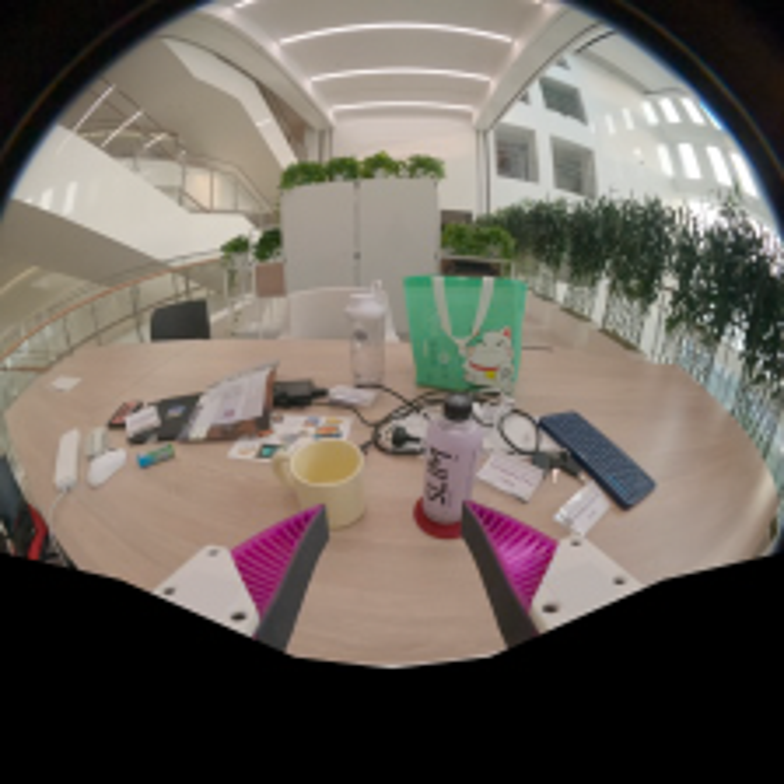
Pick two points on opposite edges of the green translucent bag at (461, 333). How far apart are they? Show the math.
True size ≈ 23.9 cm
Opposite edges: (412, 331), (520, 336)
Apparent size = √((520 - 412)² + (336 - 331)²) = 108 px
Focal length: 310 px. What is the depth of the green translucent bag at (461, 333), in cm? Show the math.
Depth = focal length × true size / apparent size = 310 × 23.9 / 108 = 68.6 cm
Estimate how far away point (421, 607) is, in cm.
26.2
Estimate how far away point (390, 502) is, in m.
0.407
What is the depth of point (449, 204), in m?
4.598
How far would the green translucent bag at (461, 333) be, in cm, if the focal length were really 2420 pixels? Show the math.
Depth = focal length × true size / apparent size = 2420 × 23.9 / 108 = 535.5 cm
